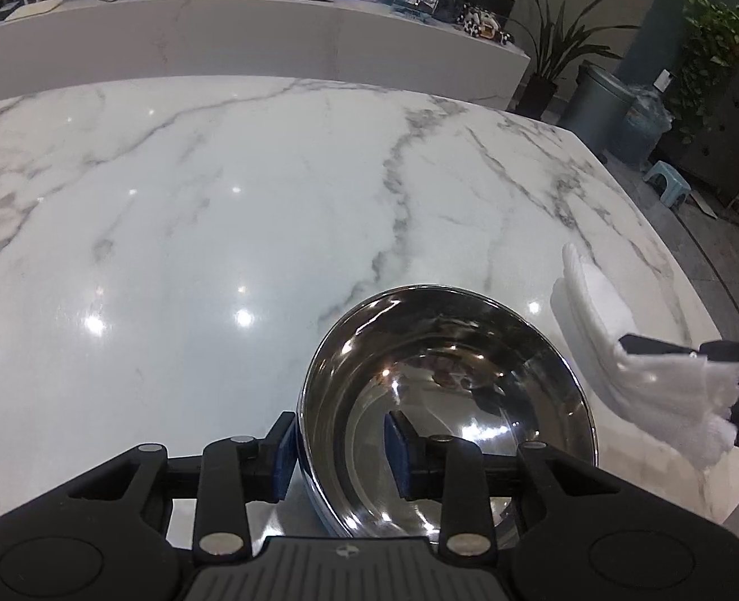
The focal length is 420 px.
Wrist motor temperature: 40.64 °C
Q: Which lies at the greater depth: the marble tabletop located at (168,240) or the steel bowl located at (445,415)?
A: the marble tabletop
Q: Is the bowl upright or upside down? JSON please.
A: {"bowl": "upright"}
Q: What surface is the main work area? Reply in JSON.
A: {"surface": "white marble-look tabletop with grey veins"}
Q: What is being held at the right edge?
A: It is a white cloth held by a black gripper.
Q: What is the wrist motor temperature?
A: The wrist motor temperature is 40.64 °C.
